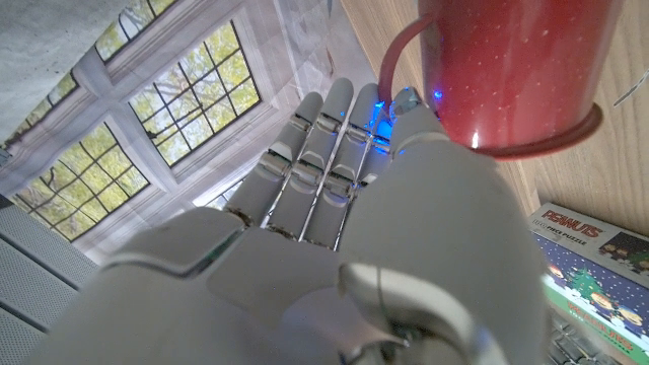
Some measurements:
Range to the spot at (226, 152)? The camera is 565 mm from the spot at (226, 152).
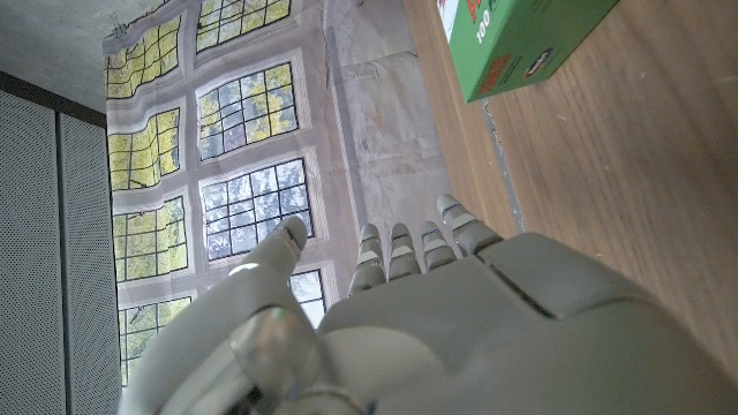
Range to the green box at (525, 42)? The camera is 126 mm from the green box at (525, 42).
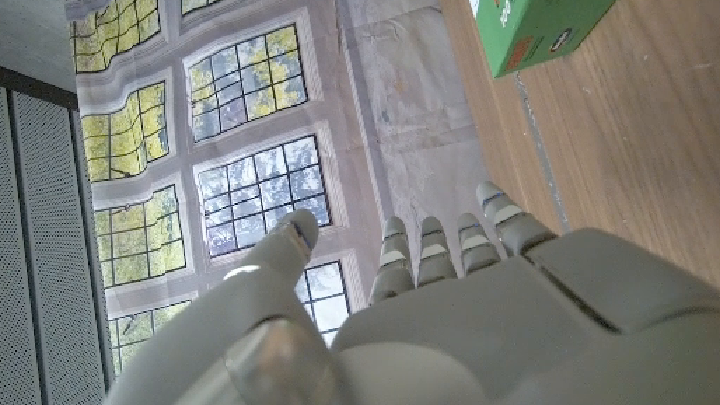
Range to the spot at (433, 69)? The camera is 581 mm from the spot at (433, 69).
